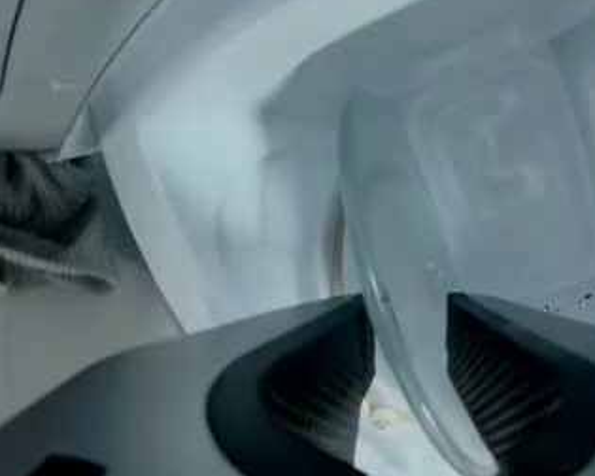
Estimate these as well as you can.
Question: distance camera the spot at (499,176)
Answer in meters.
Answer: Approximately 0.220 m

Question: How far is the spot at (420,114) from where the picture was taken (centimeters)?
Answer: Approximately 23.3 cm

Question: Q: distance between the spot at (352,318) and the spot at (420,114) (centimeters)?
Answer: Approximately 22.1 cm

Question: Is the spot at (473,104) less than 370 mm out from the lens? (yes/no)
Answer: Yes

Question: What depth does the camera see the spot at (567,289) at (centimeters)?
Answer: Approximately 21.9 cm

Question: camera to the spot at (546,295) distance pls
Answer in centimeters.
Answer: Approximately 23.4 cm

